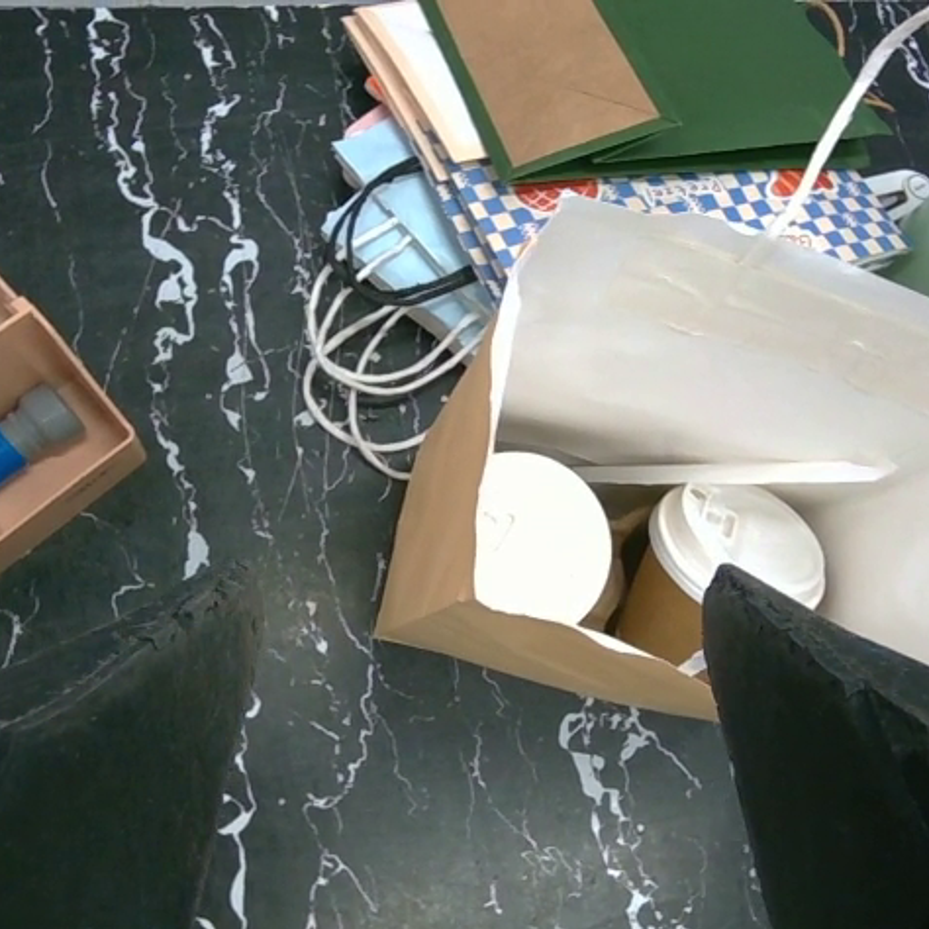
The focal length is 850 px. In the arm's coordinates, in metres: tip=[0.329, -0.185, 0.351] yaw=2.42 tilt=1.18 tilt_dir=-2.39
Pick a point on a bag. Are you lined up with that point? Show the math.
Bag: at (694, 343)
Where the gripper would land if it went straight down: (336, 679)
Error right in the image: about 0.112 m
Error up in the image: about 0.115 m
Image right, in the arm's axes = (cos(yaw), sin(yaw)) = (cos(2.42), sin(2.42)) = (-0.751, 0.661)
Image up, in the arm's axes = (-sin(yaw), cos(yaw)) = (-0.661, -0.751)
Move = error right * image right + error up * image up = 0.112 * (-0.751, 0.661) + 0.115 * (-0.661, -0.751) = (-0.160, -0.012) m
New position = tip + move = (0.329, -0.185) + (-0.160, -0.012) = (0.169, -0.197) m
Length of the move = sqrt((-0.160)^2 + (-0.012)^2) = 0.160 m
Lined up (within 0.02 m)? 0.160 >= 0.02, so no
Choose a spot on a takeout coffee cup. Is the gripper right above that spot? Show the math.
Takeout coffee cup: at (718, 524)
Where the gripper would land if it went straight down: (336, 679)
Error right in the image: about 0.172 m
Error up in the image: about 0.071 m
Image right, in the arm's axes = (cos(yaw), sin(yaw)) = (cos(2.42), sin(2.42)) = (-0.751, 0.661)
Image up, in the arm's axes = (-sin(yaw), cos(yaw)) = (-0.661, -0.751)
Move = error right * image right + error up * image up = 0.172 * (-0.751, 0.661) + 0.071 * (-0.661, -0.751) = (-0.176, 0.060) m
New position = tip + move = (0.329, -0.185) + (-0.176, 0.060) = (0.153, -0.125) m
Length of the move = sqrt((-0.176)^2 + 0.060^2) = 0.186 m
Lined up (within 0.02 m)? 0.186 >= 0.02, so no
